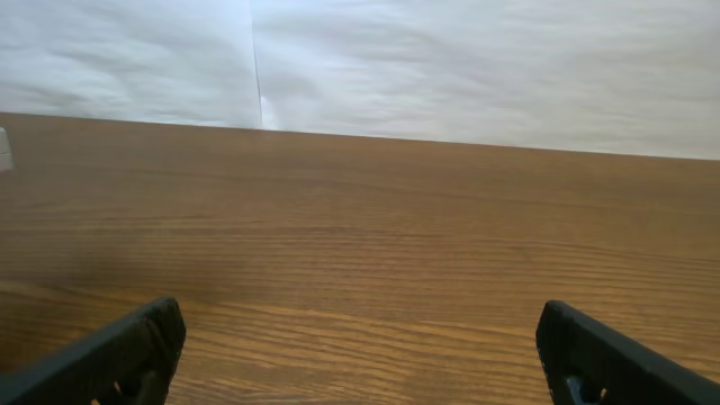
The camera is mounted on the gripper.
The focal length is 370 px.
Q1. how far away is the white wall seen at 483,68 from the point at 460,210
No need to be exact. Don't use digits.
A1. Ten inches.

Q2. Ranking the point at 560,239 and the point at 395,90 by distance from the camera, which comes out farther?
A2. The point at 395,90.

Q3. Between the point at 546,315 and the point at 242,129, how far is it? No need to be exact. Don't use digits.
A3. Twenty-five inches.

